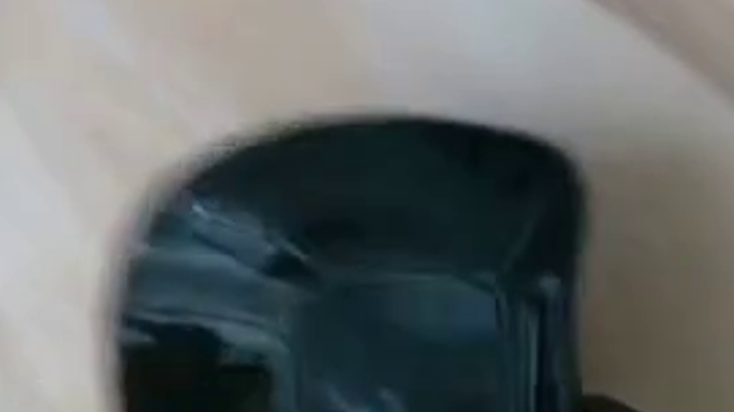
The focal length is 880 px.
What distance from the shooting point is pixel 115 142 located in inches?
6.88

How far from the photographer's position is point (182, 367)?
0.116m

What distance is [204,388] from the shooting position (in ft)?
0.375

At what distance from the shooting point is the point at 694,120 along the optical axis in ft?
0.337

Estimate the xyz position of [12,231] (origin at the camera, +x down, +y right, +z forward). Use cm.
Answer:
(0.6, -8.2, 20.3)

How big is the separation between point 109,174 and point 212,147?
32 mm

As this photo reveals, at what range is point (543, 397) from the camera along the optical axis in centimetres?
9.4

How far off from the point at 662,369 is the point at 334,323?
0.135 feet

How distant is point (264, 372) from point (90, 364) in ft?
0.302

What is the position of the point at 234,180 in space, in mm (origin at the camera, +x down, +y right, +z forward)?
(-3, -17, 112)

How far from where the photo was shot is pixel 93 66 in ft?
0.582

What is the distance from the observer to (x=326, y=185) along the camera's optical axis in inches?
4.20

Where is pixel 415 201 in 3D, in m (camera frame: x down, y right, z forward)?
(0.000, 0.006, 0.103)

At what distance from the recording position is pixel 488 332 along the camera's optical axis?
0.096 meters

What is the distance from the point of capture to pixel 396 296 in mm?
100

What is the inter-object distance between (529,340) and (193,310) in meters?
0.045
